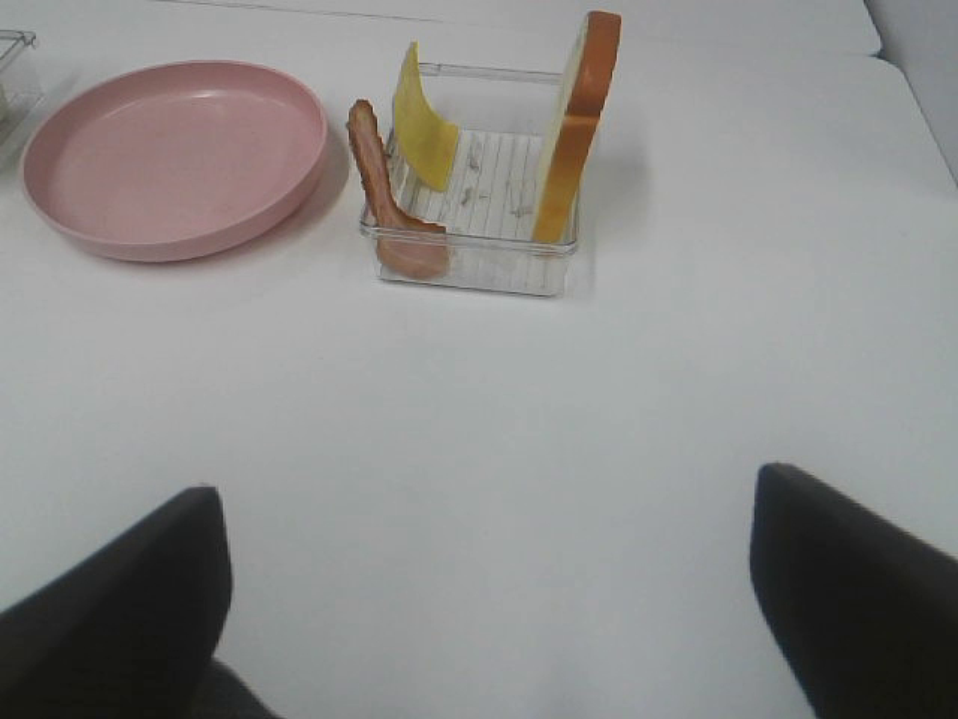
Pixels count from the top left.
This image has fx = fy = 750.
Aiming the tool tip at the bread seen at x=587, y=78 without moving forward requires 0.066m to the right and 0.055m up.
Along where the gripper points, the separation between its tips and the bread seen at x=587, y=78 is 0.335m.
